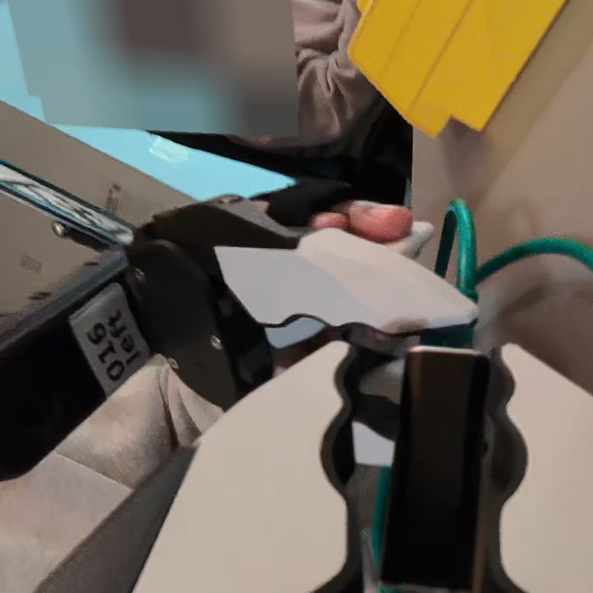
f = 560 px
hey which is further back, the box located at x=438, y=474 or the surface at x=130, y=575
the box located at x=438, y=474
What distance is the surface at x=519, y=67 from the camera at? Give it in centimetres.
around 37.0 centimetres
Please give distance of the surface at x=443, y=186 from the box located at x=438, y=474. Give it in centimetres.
around 33.8 centimetres
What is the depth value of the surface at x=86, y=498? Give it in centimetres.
around 39.0 centimetres
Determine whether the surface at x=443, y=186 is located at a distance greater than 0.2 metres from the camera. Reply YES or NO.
YES
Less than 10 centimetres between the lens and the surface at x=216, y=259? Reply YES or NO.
NO
